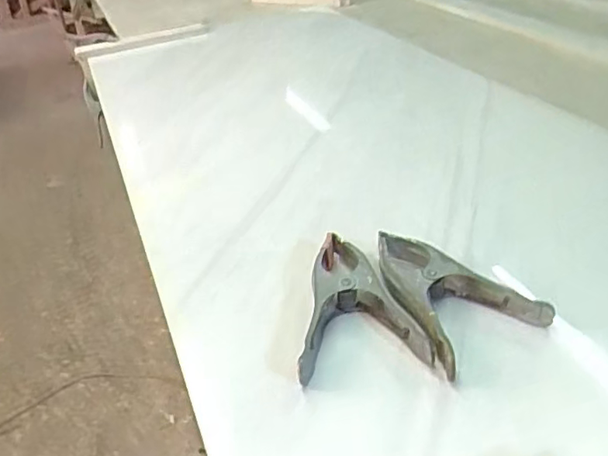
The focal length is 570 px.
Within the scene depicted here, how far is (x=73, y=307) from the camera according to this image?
191.8 cm

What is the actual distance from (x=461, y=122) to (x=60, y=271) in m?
1.714

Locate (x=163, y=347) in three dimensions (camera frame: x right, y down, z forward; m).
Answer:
(-0.428, 0.365, 1.725)

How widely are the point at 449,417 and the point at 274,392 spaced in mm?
130

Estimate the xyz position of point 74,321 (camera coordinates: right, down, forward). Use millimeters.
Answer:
(-759, 308, 1871)

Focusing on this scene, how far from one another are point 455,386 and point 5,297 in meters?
2.028

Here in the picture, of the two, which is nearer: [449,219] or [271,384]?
[271,384]

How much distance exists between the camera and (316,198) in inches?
26.36

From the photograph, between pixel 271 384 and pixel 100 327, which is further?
pixel 100 327

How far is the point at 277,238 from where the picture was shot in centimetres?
62.1

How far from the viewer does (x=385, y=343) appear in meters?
0.463

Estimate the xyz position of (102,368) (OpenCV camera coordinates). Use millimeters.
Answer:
(-602, 421, 1696)

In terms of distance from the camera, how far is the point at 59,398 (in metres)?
1.619

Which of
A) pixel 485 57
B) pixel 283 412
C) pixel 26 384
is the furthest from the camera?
pixel 26 384

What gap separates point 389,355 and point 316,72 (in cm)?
66.1

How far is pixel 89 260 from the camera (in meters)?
2.186

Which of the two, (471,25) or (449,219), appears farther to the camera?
(471,25)

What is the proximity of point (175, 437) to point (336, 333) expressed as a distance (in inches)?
44.80

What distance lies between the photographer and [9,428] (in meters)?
1.578

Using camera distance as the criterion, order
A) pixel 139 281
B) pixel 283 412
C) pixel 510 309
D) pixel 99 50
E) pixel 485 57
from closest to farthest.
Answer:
pixel 283 412 → pixel 510 309 → pixel 485 57 → pixel 99 50 → pixel 139 281

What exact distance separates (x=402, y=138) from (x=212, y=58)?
588 millimetres

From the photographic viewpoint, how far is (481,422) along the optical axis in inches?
15.44

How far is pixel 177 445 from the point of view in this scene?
143.4cm
